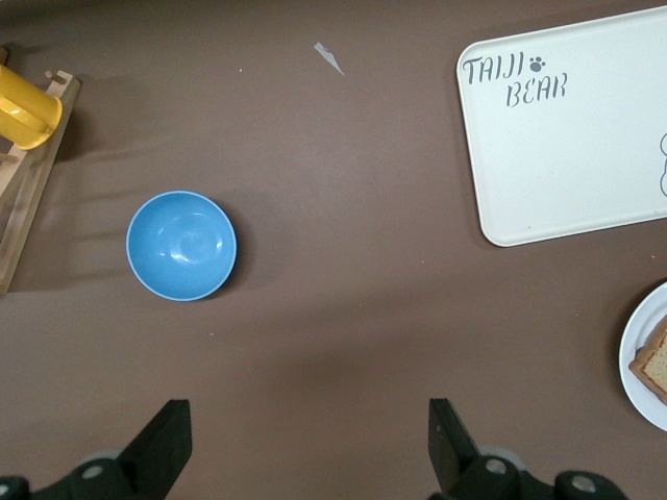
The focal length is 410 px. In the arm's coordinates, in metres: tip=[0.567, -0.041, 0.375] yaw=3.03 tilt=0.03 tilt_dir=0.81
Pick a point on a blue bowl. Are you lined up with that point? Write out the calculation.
Blue bowl: at (181, 240)
Where the gripper would land: (334, 270)
Offset right in the image ~ -0.197 m
Offset up in the image ~ 0.044 m
Image right, in the arm's axes = (cos(yaw), sin(yaw)) = (cos(3.03), sin(3.03)) = (-0.994, 0.111)
Image up, in the arm's axes = (-sin(yaw), cos(yaw)) = (-0.111, -0.994)
Move = offset right * image right + offset up * image up = -0.197 * (-0.994, 0.111) + 0.044 * (-0.111, -0.994) = (0.191, -0.066) m
Target = tip + move = (0.567, -0.041) + (0.191, -0.066) = (0.758, -0.107) m
Distance to move = sqrt(0.191**2 + (-0.066)**2) = 0.202 m
Lined up (within 0.02 m)? 0.202 >= 0.02, so no
